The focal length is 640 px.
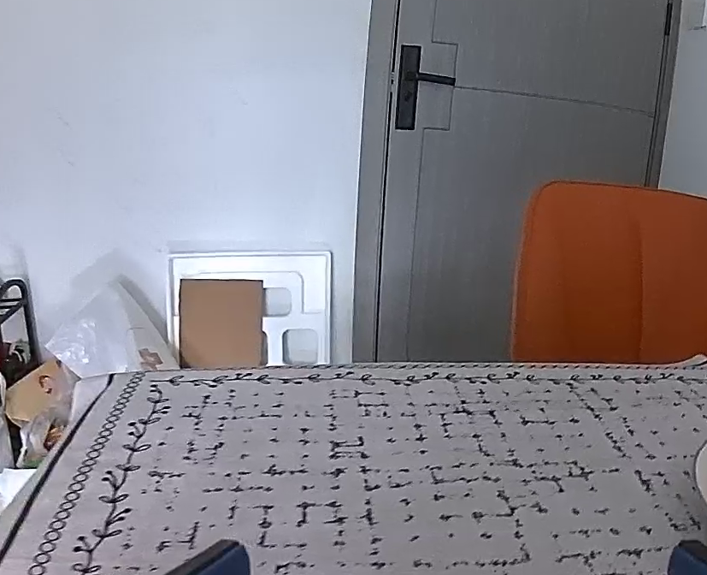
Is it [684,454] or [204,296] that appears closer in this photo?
[684,454]

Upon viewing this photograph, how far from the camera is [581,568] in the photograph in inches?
12.86

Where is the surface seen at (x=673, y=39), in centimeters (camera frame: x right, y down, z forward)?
(90.1, -77.9, 162.6)

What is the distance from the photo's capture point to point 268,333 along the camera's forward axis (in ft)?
5.992

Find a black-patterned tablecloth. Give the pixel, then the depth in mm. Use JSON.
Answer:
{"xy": [427, 491], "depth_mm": 400}

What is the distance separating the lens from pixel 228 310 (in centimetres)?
176.9

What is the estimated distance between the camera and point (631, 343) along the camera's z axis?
86.5cm

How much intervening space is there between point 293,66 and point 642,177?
1061 millimetres

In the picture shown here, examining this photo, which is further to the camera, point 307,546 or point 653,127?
point 653,127

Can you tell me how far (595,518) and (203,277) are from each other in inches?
59.83

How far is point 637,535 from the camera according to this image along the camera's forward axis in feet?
1.158

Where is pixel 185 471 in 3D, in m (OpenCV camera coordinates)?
(-0.122, 0.124, 0.426)

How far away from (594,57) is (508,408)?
1.488m

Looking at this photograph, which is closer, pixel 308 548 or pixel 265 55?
pixel 308 548

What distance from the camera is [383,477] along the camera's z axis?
0.421m

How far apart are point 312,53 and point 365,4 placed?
0.633 ft

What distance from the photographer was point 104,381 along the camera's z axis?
0.576 meters

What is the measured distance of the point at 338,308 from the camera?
6.046ft
